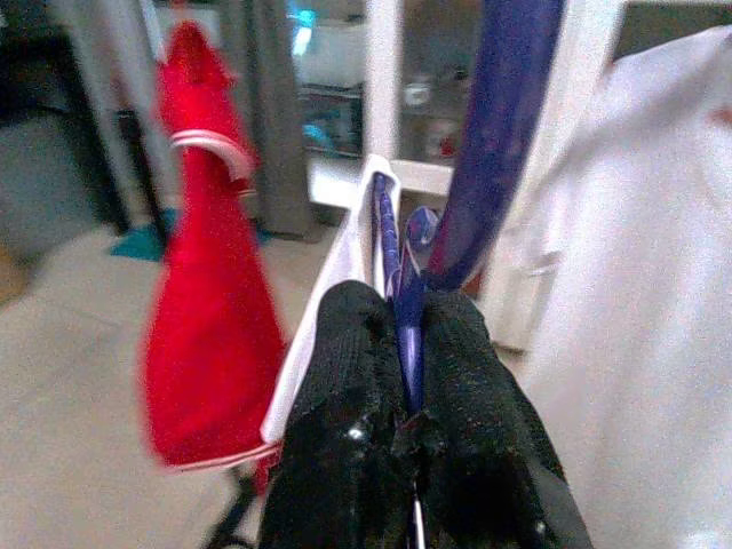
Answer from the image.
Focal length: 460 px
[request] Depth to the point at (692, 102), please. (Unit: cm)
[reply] 33.9 cm
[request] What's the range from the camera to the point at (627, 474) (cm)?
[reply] 48.1 cm
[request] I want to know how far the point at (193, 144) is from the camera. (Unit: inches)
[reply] 11.8 in
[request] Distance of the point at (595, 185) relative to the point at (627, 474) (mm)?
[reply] 306 mm
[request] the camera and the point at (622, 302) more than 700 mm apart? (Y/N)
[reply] N
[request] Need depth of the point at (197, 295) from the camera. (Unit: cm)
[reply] 30.8 cm
